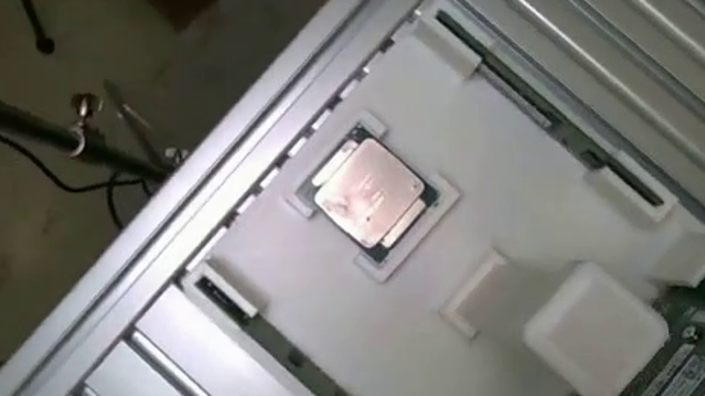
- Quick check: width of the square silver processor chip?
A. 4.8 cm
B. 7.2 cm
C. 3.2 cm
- A.
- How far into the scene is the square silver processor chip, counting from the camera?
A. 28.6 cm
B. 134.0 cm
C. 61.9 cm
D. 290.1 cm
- A.
